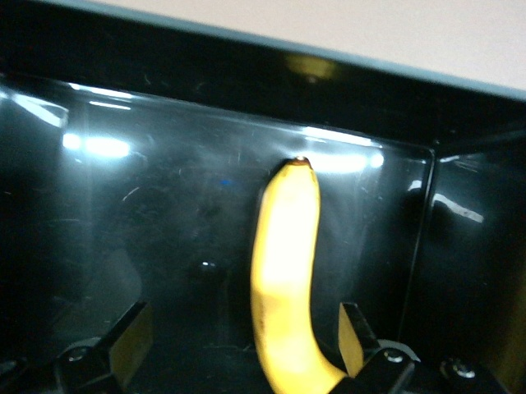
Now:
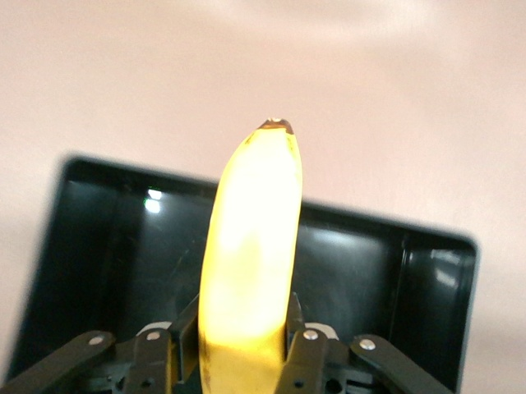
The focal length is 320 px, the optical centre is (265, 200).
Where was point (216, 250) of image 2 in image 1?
moved
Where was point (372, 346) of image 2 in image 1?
on the gripper
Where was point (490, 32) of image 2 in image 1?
out of view
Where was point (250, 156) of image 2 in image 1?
moved
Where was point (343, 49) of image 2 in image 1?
out of view
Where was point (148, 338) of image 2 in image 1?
on the gripper
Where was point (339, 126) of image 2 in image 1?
out of view
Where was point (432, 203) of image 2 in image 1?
hidden
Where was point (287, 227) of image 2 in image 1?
moved
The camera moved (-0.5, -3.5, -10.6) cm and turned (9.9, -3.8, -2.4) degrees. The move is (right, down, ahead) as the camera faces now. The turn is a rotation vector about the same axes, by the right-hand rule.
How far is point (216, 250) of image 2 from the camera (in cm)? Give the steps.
In image 1: it moved, so can't triangulate
Estimated depth: about 12.3 cm
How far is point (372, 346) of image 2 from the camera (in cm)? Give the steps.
In image 1: it moves with the camera, so can't triangulate
Estimated depth: about 10.8 cm
